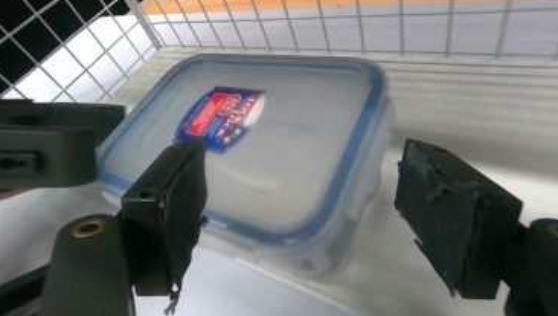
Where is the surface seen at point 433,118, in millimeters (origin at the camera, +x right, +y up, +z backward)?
(82, 21, -177)

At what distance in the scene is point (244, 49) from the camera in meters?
0.28

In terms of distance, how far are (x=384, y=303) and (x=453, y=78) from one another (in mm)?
132

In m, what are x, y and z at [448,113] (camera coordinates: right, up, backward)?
(0.090, 0.023, -0.176)

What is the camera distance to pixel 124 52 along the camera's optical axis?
14.71 inches

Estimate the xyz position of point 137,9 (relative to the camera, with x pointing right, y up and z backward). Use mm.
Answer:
(-134, 141, -305)

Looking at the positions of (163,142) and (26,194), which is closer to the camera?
(163,142)

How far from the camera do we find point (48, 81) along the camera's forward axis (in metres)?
0.40

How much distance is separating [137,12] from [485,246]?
1.102 ft

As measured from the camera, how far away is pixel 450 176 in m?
0.08

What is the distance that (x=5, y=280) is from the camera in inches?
8.36

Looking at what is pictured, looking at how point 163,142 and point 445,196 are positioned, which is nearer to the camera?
point 445,196

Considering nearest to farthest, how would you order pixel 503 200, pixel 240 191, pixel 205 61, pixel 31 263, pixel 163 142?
pixel 503 200 → pixel 240 191 → pixel 163 142 → pixel 205 61 → pixel 31 263

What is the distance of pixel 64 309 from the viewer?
0.156 feet

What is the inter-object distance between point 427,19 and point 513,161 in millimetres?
136

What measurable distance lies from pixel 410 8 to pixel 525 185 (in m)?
0.17

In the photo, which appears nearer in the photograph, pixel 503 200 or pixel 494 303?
pixel 503 200

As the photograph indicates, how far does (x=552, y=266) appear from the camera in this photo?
0.06 m

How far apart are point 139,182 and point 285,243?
0.161ft

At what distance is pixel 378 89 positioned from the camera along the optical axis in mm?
130

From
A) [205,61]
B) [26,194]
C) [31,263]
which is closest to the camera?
[205,61]

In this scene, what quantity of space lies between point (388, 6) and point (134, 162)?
22.9cm

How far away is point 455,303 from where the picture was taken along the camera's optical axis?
0.406 feet
